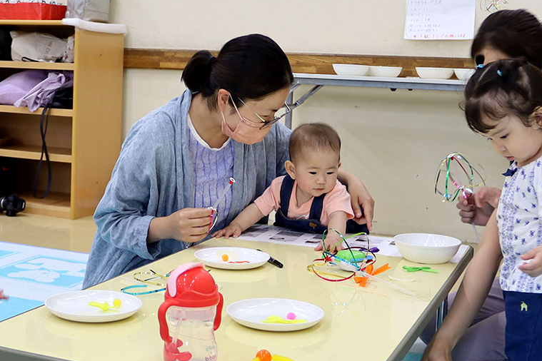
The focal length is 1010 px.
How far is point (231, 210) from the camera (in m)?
2.365
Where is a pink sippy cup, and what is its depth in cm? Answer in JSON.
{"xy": [190, 320], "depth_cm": 150.9}
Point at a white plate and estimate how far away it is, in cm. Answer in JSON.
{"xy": [275, 309], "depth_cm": 171.6}
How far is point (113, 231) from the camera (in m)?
2.119
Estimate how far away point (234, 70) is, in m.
2.100
